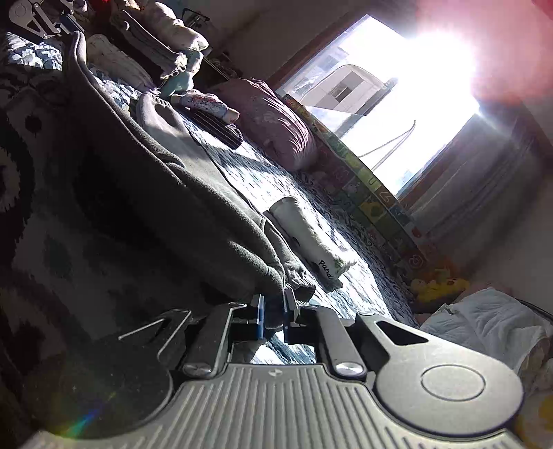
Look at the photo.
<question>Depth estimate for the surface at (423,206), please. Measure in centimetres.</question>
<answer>165.6 centimetres.</answer>
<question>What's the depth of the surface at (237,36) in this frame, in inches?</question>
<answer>77.5 inches.</answer>
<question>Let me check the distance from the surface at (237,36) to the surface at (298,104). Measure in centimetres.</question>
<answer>106.9 centimetres.</answer>
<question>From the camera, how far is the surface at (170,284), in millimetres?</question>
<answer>188 millimetres.</answer>
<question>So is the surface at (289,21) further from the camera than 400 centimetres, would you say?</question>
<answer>Nope.</answer>
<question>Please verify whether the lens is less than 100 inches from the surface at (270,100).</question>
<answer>Yep.</answer>
